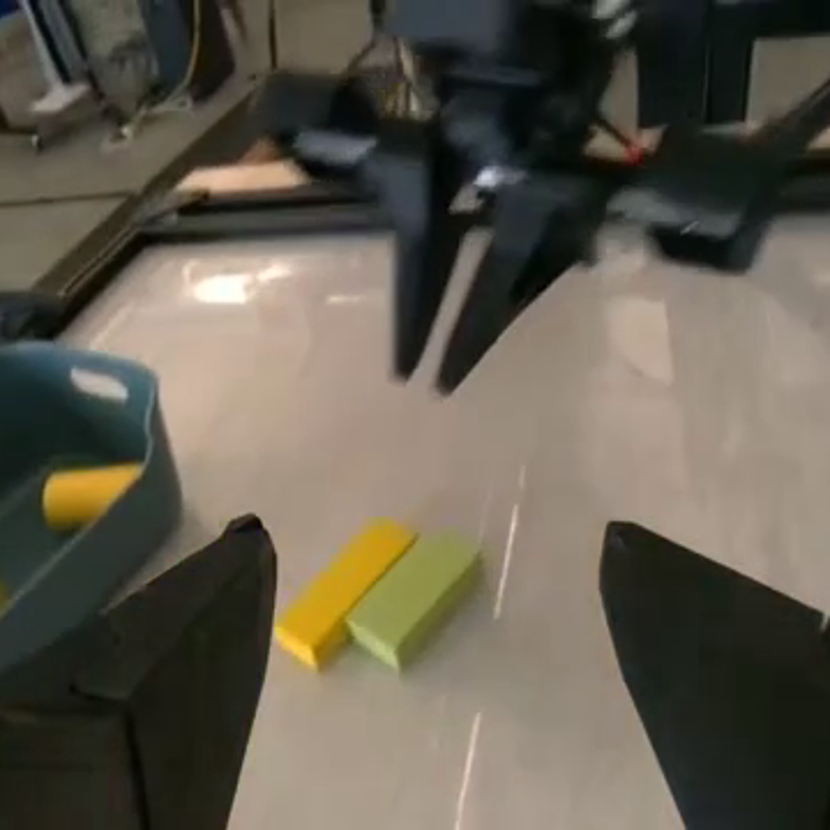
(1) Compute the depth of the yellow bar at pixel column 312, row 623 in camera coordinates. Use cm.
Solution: Approximately 32.4 cm.
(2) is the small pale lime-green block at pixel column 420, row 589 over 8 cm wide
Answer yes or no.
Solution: No
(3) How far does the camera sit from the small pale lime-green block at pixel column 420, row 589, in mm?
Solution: 328 mm.
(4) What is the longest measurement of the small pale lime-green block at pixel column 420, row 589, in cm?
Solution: around 6.5 cm
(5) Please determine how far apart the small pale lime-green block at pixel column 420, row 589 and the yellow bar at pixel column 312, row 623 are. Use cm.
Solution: My estimate is 4.9 cm.
